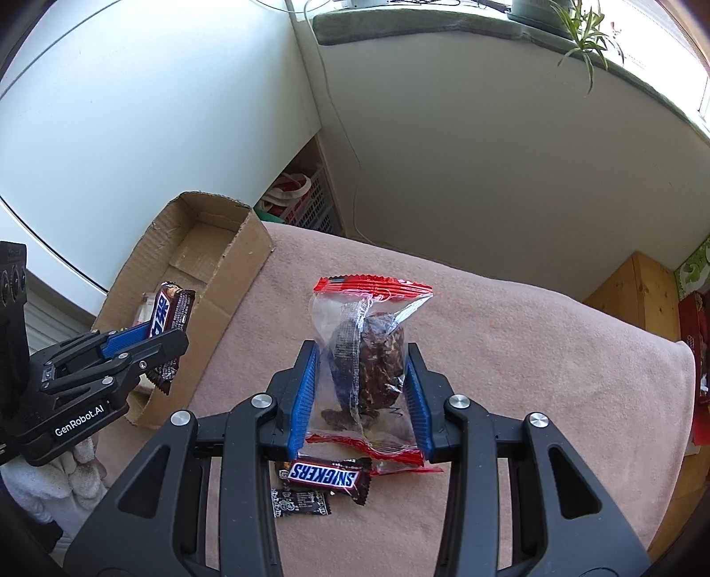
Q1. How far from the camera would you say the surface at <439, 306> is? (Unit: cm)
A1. 24.0 cm, roughly.

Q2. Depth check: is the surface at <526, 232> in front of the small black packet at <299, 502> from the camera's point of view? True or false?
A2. False.

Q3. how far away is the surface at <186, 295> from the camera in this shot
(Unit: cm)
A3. Maybe 15.5 cm.

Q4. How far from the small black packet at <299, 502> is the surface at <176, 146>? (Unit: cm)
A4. roughly 48.2 cm

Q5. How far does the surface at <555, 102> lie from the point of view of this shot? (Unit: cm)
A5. Its depth is about 32.4 cm.

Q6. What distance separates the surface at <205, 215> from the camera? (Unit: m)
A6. 0.332 m, roughly.

